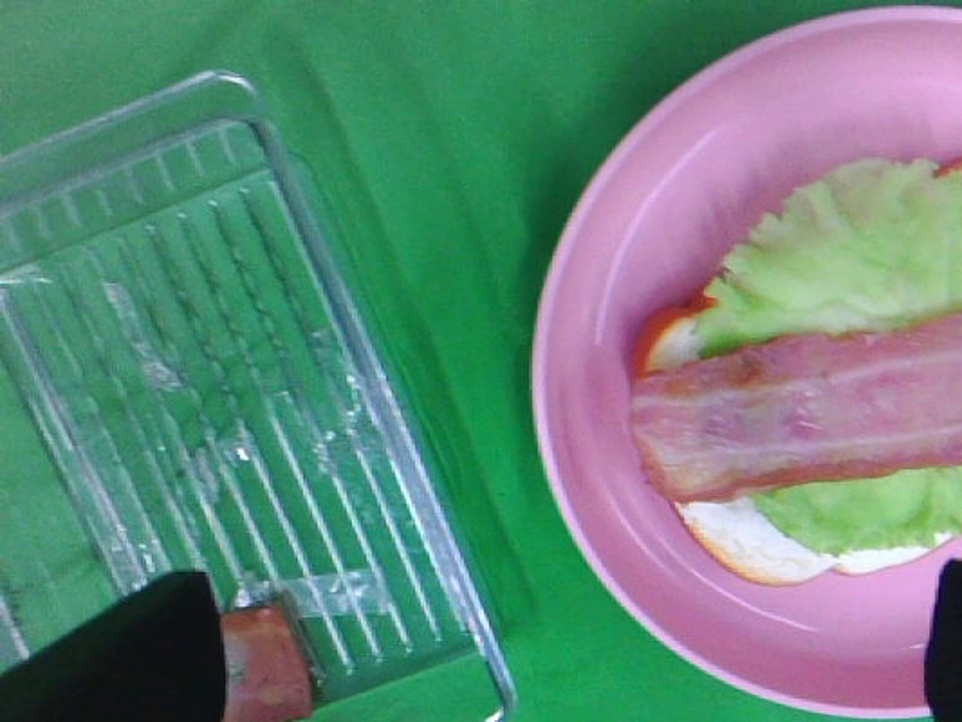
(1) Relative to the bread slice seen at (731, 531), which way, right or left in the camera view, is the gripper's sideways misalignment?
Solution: Left
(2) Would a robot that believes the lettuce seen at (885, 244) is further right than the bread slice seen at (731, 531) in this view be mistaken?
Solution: No
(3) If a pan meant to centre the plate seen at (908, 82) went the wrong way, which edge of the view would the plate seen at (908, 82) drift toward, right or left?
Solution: Right
